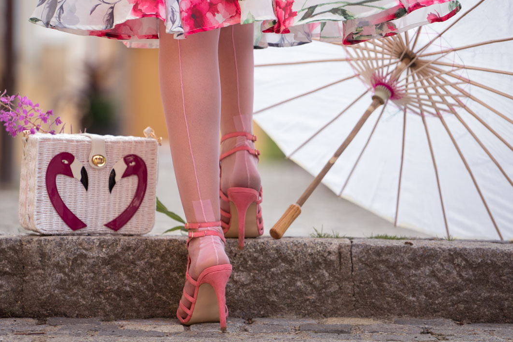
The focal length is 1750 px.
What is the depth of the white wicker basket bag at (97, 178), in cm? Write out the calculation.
Edges: (19, 183), (156, 183)
Real size ≈ 26.1 cm
Size in pixels = 156 - 19 = 137 px
Depth = focal length × real size / size in pixels = 1750 × 26.1 / 137 = 333.4 cm
